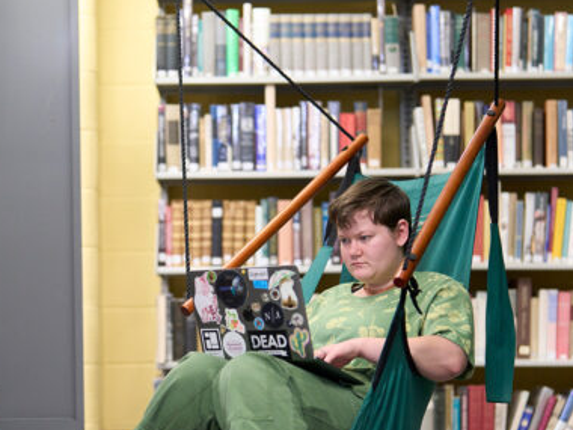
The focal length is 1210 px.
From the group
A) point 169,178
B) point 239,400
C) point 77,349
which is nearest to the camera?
point 239,400

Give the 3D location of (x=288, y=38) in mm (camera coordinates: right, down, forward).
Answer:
(6, -604, 4200)

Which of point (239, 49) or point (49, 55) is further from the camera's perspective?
point (239, 49)

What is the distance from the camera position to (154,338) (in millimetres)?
4395

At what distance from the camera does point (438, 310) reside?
8.10 feet

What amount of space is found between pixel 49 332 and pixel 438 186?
1.10 m

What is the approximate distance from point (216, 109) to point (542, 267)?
47.9 inches

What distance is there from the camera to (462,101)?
427 centimetres

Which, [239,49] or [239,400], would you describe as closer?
[239,400]

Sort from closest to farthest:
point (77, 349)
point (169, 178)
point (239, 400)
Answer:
point (239, 400) → point (77, 349) → point (169, 178)

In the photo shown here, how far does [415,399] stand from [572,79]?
222 centimetres

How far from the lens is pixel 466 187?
9.44 ft

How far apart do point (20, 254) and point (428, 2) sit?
1.89 metres

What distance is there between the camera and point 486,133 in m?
2.56

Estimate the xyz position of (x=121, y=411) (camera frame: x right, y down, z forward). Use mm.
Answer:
(-602, 716, 4383)

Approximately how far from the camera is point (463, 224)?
286cm

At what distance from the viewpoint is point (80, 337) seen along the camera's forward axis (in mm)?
3261

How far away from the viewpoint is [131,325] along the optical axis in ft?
14.5

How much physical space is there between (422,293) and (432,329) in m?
0.13

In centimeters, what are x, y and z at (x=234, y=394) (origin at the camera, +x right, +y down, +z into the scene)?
(-9, 33, 219)

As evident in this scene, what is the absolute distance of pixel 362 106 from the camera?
13.9 feet

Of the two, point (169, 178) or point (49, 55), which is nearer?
point (49, 55)

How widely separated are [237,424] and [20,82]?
5.02ft
